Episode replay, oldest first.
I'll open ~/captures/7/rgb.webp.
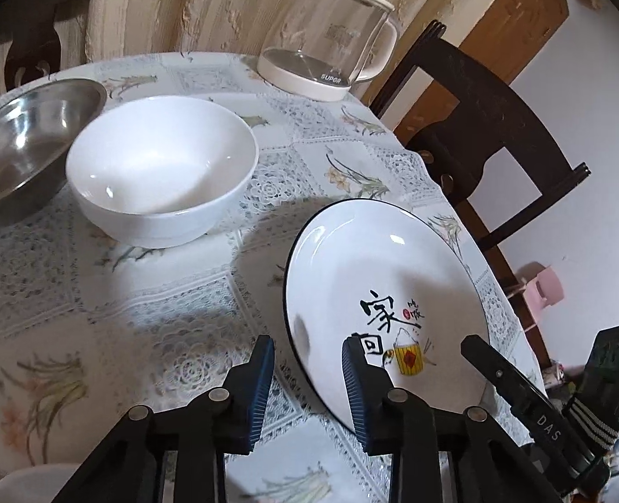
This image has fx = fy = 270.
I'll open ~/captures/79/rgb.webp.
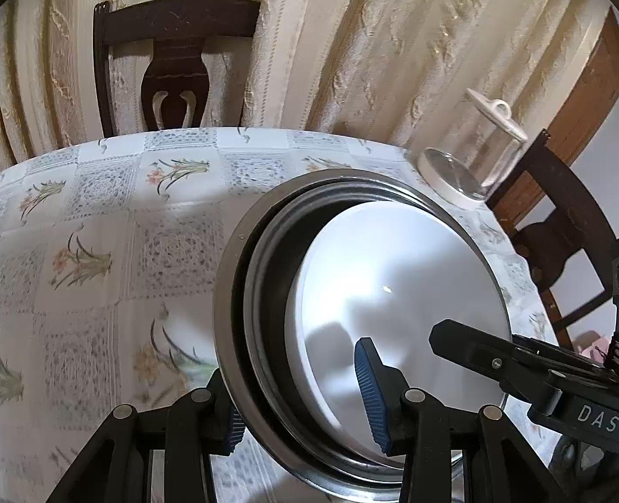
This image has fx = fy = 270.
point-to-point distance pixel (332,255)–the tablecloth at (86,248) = 24.0 cm.
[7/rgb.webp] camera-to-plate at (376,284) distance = 19.5 cm.
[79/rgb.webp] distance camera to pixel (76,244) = 19.7 cm.
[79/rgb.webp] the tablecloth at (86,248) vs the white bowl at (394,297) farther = The tablecloth.
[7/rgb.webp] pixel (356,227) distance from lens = 19.2 cm.
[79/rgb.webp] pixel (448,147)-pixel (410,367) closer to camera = Pixel (410,367).
